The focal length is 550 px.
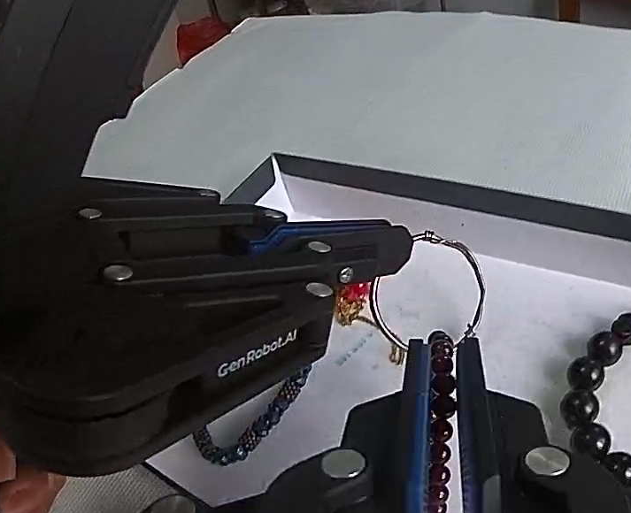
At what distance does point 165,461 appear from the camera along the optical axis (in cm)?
21.9

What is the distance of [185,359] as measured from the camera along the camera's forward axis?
9.8 centimetres

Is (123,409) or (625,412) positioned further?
(625,412)

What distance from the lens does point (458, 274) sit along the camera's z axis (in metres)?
0.25

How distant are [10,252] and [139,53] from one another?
1.75 inches

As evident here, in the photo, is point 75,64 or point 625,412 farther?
point 625,412

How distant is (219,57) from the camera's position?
55.9cm

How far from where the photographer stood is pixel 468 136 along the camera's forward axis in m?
0.33

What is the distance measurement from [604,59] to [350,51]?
22.9 cm

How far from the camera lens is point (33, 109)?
0.09 m

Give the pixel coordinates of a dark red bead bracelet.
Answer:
[439,425]

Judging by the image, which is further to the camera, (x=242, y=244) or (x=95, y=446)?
(x=242, y=244)

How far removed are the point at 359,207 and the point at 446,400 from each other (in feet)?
0.57

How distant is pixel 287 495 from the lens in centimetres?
7.5

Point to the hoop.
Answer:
(444, 284)

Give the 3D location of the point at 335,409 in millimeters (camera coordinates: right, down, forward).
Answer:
(7, 62, 216)

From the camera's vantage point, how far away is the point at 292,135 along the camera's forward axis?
39.1 centimetres

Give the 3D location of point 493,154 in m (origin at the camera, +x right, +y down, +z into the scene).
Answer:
(0.108, -0.063, 0.316)

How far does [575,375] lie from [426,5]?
115.1cm
